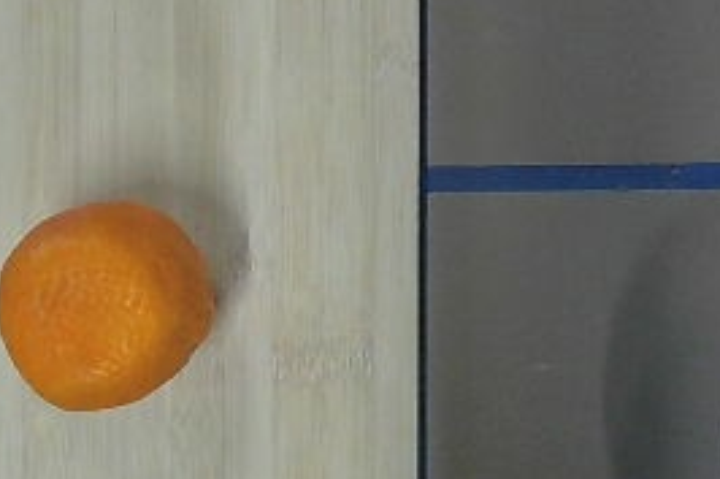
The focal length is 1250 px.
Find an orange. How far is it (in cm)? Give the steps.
Pixel: (109, 304)
Edges: (10, 351), (203, 254)
Size in pixels = sqrt((203 - 10)**2 + (351 - 254)**2) = 216 px
True size ~ 7.4 cm
Depth = focal length * true size / size in pixels = 1250 * 7.4 / 216 = 42.8 cm
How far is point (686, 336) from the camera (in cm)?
49.0
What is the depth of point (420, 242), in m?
0.49
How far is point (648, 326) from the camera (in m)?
0.49
